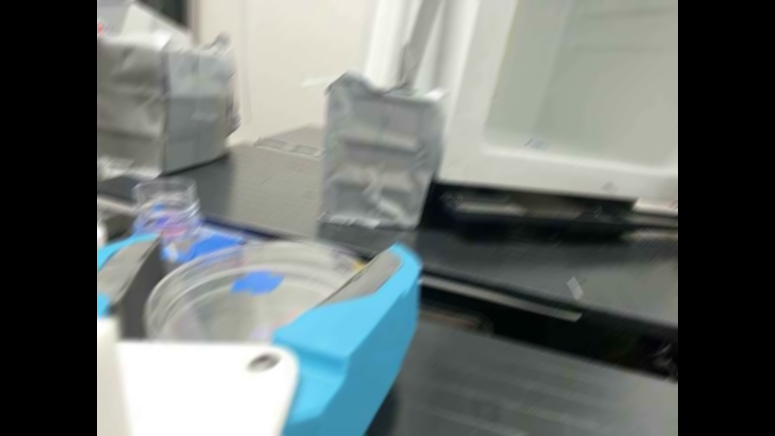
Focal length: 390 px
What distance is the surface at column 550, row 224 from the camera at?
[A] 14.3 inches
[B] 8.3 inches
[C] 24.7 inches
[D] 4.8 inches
[A] 14.3 inches
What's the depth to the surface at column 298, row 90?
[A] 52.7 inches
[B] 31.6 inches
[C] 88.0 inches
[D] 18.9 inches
[A] 52.7 inches
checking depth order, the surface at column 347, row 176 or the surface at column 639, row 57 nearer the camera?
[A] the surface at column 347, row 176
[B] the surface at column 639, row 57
[A] the surface at column 347, row 176
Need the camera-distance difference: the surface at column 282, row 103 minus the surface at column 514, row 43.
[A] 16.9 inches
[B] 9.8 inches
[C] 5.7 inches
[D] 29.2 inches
[D] 29.2 inches
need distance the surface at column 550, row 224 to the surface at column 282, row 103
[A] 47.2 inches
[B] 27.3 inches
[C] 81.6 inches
[A] 47.2 inches
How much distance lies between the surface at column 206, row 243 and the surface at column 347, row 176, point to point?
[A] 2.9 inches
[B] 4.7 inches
[B] 4.7 inches
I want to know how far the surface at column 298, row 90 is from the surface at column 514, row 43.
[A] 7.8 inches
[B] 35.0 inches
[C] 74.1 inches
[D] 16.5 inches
[B] 35.0 inches
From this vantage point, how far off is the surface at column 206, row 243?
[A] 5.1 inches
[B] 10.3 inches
[B] 10.3 inches
